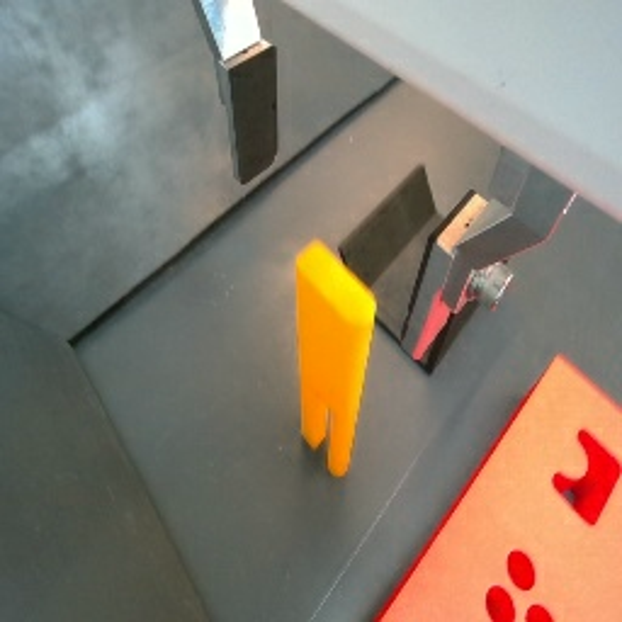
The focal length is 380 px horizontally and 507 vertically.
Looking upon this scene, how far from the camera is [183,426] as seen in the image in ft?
0.968

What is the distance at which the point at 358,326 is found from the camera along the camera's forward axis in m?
0.156

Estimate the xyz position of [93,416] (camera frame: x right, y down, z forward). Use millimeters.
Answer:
(-156, 58, 281)

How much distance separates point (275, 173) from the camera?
0.420 meters

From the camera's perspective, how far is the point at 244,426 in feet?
0.969

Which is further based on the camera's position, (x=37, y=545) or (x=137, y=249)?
(x=137, y=249)

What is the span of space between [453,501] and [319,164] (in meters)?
0.293

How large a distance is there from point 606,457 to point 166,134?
1.279ft

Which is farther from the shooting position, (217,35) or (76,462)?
(76,462)

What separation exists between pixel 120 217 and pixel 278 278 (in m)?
0.146

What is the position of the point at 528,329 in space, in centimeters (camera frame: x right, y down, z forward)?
(19.8, 1.0, 33.2)

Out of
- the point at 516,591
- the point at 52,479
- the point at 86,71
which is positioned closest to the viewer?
the point at 516,591

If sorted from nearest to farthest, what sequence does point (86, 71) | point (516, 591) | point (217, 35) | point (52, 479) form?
1. point (217, 35)
2. point (516, 591)
3. point (52, 479)
4. point (86, 71)

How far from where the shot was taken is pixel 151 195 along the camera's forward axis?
0.349 m

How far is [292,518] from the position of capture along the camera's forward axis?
0.265 meters

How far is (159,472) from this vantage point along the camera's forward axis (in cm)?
28.0

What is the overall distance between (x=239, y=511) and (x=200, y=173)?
23.7 cm

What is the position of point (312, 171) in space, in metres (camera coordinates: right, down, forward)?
(0.009, -0.119, 0.425)

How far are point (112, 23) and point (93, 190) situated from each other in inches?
4.46

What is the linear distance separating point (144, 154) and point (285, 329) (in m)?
0.177

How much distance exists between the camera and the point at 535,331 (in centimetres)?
33.2

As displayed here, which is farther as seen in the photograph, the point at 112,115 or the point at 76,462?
the point at 112,115

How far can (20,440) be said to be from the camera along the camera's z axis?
0.233 metres
